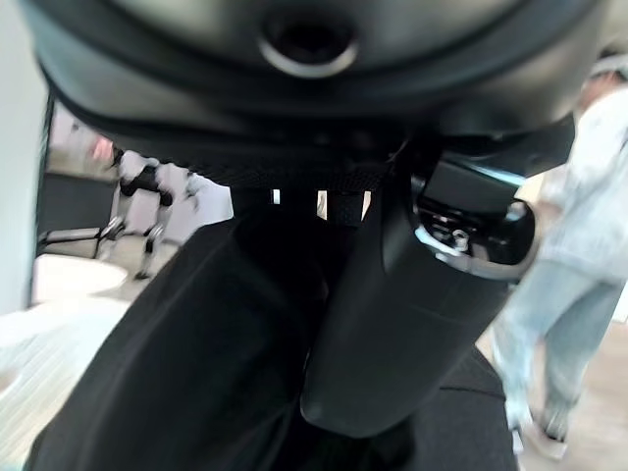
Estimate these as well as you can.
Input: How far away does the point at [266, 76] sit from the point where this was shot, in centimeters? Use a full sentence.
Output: From the lens, the point at [266, 76] is about 4 centimeters away.
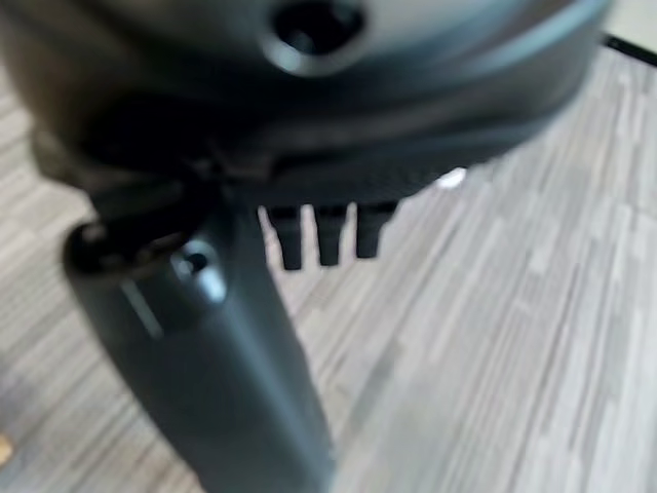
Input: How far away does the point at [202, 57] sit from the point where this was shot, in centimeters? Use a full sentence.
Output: From the lens, the point at [202, 57] is about 4 centimeters away.
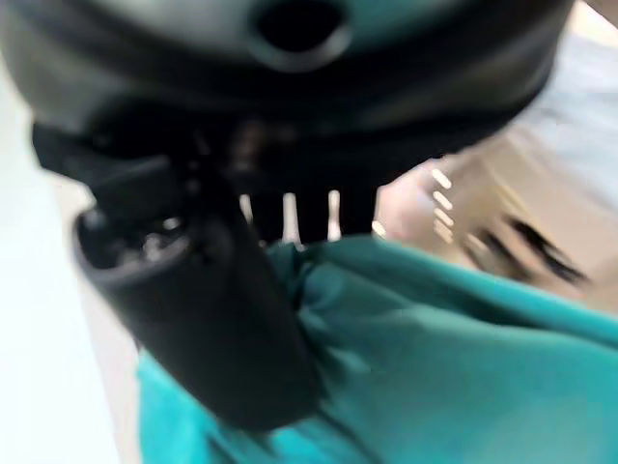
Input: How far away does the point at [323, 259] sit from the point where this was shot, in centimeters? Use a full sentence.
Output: From the lens, the point at [323, 259] is about 9 centimeters away.
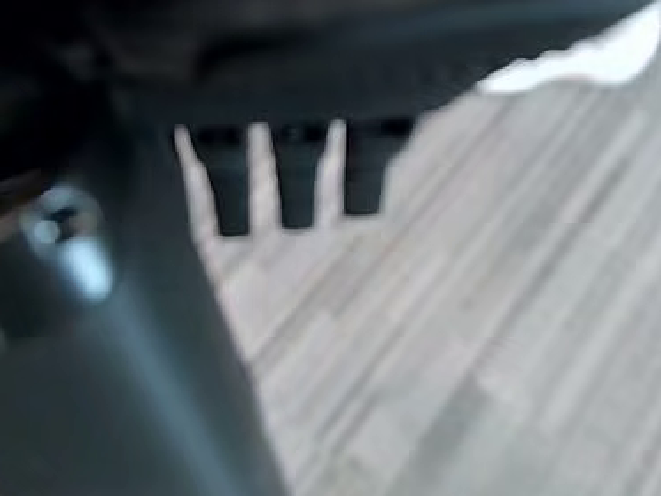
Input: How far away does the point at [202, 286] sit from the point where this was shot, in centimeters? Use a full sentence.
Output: From the lens, the point at [202, 286] is about 8 centimeters away.
